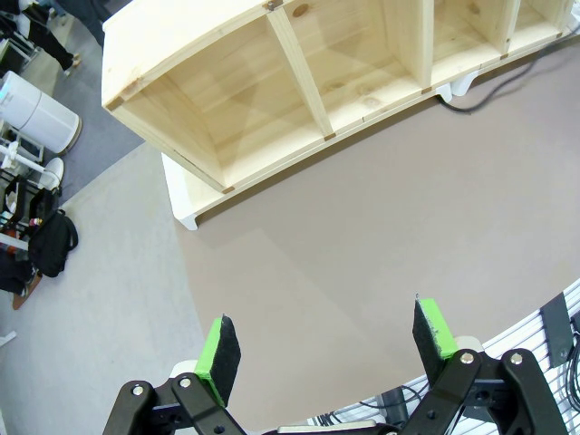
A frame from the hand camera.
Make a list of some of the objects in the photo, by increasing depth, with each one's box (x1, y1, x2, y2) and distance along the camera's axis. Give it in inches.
- wooden cubby shelf: [102, 0, 573, 215]; 23.3 in
- black backpack: [28, 209, 78, 277]; 68.1 in
- white cylindrical air purifier: [0, 72, 82, 154]; 69.6 in

